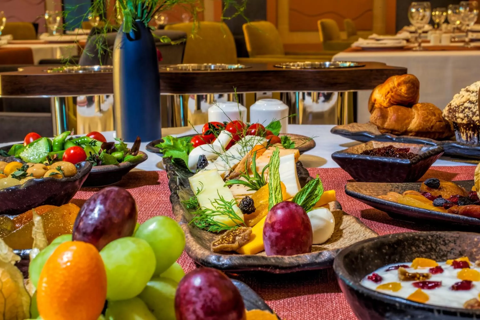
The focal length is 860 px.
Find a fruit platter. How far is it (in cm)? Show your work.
Pixel: (254, 206)
Endpoints: (165, 166), (375, 235)
Apparent size = sqrt((375 - 165)^2 + (235 - 166)^2) = 221 px
Real size ≈ 21.5 cm
Depth = focal length * real size / apparent size = 860 * 21.5 / 221 = 83.7 cm
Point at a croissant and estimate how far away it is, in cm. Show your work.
Pixel: (412, 121)
Endpoints: (370, 116), (450, 125)
Apparent size = sqrt((450 - 370)^2 + (125 - 116)^2) = 81 px
Real size ≈ 12.5 cm
Depth = focal length * real size / apparent size = 860 * 12.5 / 81 = 132.7 cm
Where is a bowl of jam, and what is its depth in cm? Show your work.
Pixel: (387, 161)
Endpoints: (333, 160), (443, 152)
Apparent size = sqrt((443 - 333)^2 + (160 - 152)^2) = 110 px
Real size ≈ 13.6 cm
Depth = focal length * real size / apparent size = 860 * 13.6 / 110 = 106.3 cm
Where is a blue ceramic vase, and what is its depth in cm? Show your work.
Pixel: (137, 84)
Endpoints: (134, 22), (142, 140)
Apparent size = sqrt((142 - 134)^2 + (140 - 22)^2) = 118 px
Real size ≈ 18.1 cm
Depth = focal length * real size / apparent size = 860 * 18.1 / 118 = 131.9 cm
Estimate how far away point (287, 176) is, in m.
0.879
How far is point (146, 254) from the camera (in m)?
0.569
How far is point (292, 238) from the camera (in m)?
0.750
